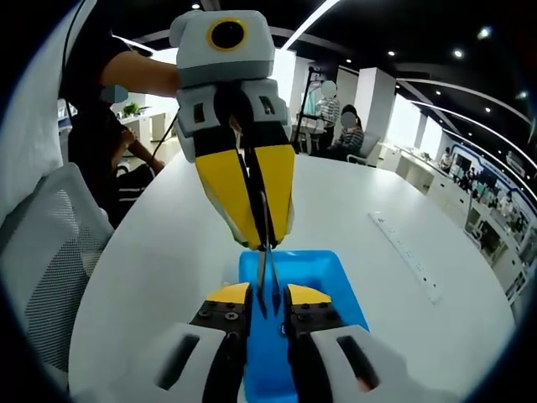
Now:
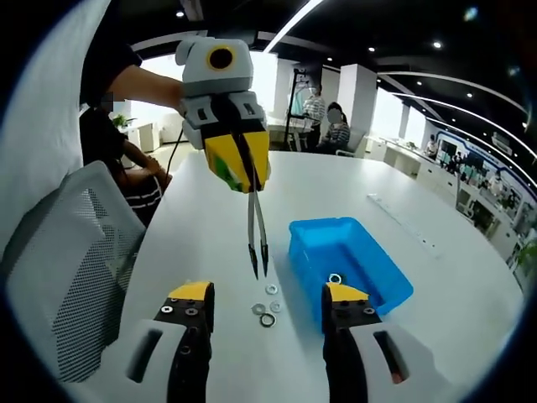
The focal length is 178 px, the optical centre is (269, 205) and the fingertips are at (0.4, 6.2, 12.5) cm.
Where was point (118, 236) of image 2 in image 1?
[86, 237]
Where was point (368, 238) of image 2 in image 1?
[344, 277]
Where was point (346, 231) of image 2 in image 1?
[323, 267]
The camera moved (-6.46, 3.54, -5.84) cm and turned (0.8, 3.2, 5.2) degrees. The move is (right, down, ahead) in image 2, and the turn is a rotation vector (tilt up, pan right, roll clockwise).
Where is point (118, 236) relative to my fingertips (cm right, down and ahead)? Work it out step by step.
Same point in image 1: (86, 237)
Lens distortion: too large to triangulate
Depth by eye ≈ 21.2 cm
Right of the camera ≈ -25.0 cm
Down from the camera ≈ 5.2 cm
From the fingertips = (right, down, depth) - fingertips = (-25.0, 5.2, 21.2) - (0.4, 6.2, 12.5) = (-25.4, -1.0, 8.7) cm
Would closing now pinch that exact spot? no
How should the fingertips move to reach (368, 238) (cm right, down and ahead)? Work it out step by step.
Same point in image 1: (344, 277)
Lens distortion: too large to triangulate
Depth by eye ≈ 23.9 cm
Right of the camera ≈ 15.2 cm
Down from the camera ≈ 5.0 cm
From the fingertips = (right, down, depth) - fingertips = (15.2, 5.0, 23.9) - (0.4, 6.2, 12.5) = (14.8, -1.2, 11.4) cm
Would closing now pinch that exact spot? no
